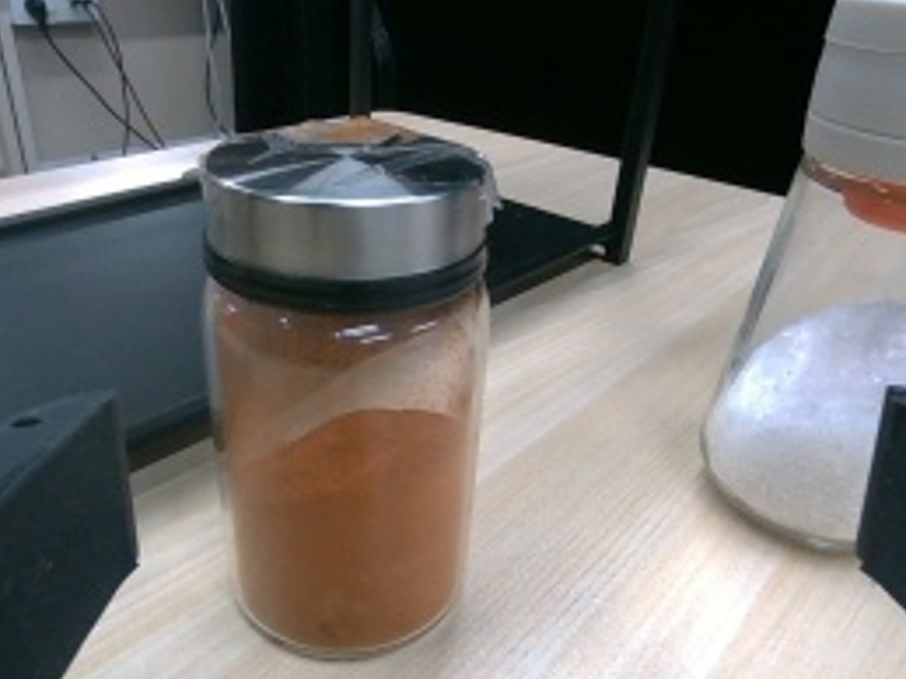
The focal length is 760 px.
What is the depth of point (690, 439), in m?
0.263
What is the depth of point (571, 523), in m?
0.223
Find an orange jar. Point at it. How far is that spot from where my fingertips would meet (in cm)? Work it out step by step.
Where the fingertips would meet: pixel (498, 409), depth ≈ 11.4 cm
Orange jar: pixel (348, 411), depth ≈ 14.9 cm
Ahead = object depth - fingertip depth = 14.9 - 11.4 = 3.5 cm
Right of the fingertips ≈ -2.6 cm
Down from the fingertips ≈ 0.3 cm
Distance = √(ahead² + right² + down²) = √(3.5² + (-2.6)² + 0.3²) = 4.4 cm
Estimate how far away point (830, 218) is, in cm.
17.8
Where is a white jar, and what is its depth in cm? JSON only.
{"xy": [897, 271], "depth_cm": 17.2}
